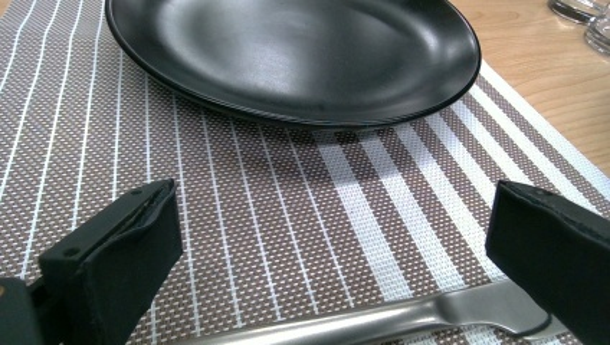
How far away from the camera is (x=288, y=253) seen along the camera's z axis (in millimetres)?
117

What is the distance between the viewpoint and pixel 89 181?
124 mm

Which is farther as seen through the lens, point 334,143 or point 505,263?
point 334,143

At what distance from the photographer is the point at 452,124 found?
17.8cm

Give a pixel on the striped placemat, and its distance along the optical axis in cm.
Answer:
(274,216), 12.6 cm

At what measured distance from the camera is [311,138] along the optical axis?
15.5 centimetres

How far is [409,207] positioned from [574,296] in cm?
7.3

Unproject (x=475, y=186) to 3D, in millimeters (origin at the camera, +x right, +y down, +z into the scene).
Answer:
(83, 7, 151)

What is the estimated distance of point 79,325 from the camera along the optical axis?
0.054 meters

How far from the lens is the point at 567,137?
18.6 centimetres

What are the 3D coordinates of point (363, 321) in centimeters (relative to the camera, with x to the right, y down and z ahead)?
(2.0, 5.0, 10.3)

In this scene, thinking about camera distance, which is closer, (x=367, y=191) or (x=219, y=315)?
(x=219, y=315)

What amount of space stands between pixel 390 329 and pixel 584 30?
0.347 metres

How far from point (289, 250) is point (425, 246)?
0.055 m

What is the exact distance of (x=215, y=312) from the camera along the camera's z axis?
10.2 cm

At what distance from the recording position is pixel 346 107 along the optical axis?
16.4cm

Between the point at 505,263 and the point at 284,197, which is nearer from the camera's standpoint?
the point at 505,263

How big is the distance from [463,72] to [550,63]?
132 millimetres
